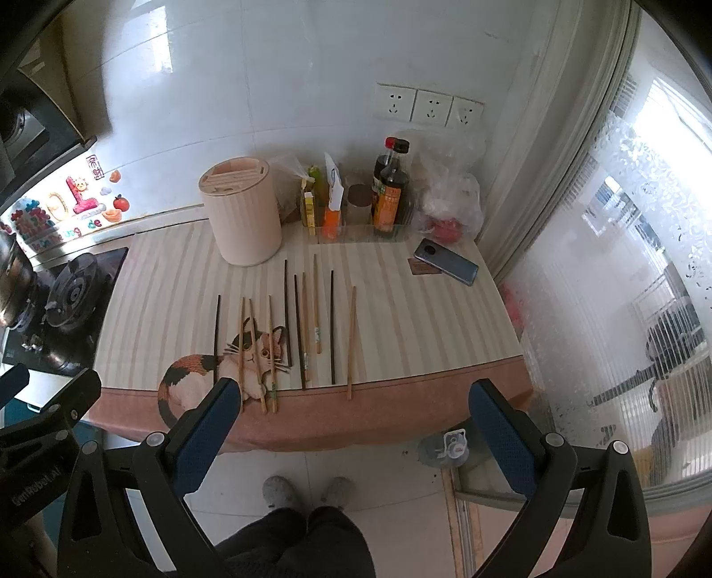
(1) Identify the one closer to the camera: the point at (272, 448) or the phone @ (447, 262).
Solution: The point at (272, 448).
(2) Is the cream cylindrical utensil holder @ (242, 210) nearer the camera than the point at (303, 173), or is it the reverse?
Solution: The cream cylindrical utensil holder @ (242, 210).
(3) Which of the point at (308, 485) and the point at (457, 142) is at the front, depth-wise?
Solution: The point at (457, 142).
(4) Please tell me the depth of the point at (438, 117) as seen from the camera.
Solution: ~59.1cm.
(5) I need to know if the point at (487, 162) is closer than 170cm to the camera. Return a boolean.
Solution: True
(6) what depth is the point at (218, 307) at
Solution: ~60.1cm.
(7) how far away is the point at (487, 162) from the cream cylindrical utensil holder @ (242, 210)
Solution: ~70.1cm.
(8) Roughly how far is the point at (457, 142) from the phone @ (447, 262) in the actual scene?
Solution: ~36.5cm.
